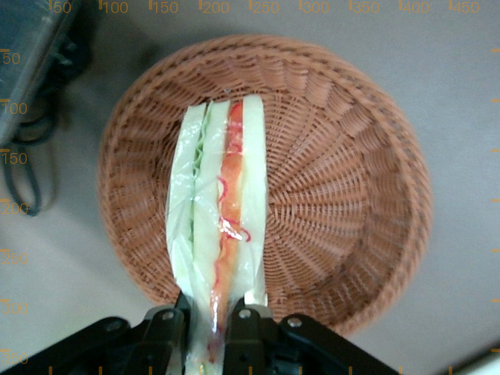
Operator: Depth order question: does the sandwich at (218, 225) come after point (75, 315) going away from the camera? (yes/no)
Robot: No
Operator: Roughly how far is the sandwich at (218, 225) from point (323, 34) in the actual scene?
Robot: Approximately 19.9 cm
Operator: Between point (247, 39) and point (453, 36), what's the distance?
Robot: Approximately 16.4 cm
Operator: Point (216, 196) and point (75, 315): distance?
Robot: Approximately 41.0 cm
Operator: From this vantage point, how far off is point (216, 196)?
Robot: Approximately 15.8 cm
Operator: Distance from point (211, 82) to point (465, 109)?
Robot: Approximately 21.5 cm
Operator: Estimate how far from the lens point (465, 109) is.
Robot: Approximately 25.2 cm
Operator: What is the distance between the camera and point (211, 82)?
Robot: Approximately 25.7 cm
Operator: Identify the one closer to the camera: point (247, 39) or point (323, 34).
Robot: Point (247, 39)
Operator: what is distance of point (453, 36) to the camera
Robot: Approximately 23.8 cm
